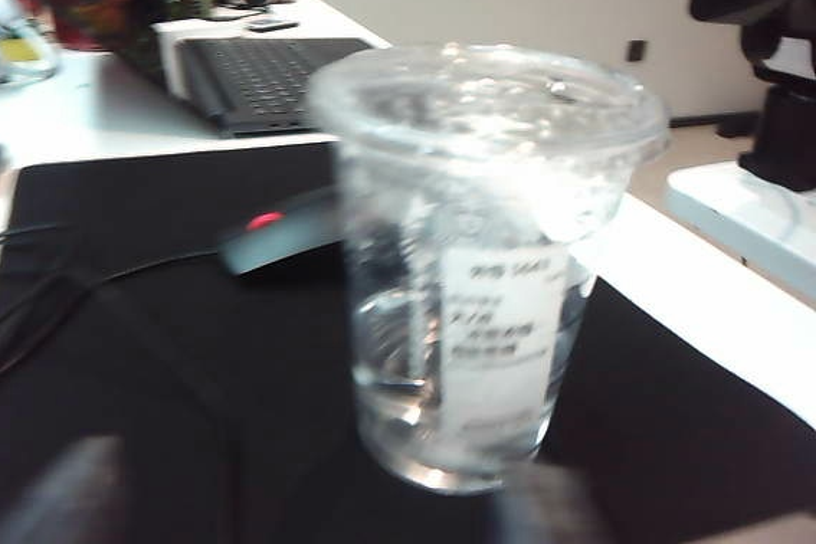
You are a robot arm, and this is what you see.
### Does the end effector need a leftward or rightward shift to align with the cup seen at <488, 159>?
right

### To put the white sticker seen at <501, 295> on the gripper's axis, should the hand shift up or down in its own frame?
down

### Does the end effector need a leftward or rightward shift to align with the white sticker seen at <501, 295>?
right

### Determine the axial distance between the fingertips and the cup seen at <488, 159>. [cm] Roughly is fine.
6

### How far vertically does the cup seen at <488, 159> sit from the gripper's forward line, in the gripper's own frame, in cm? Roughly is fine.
up 2

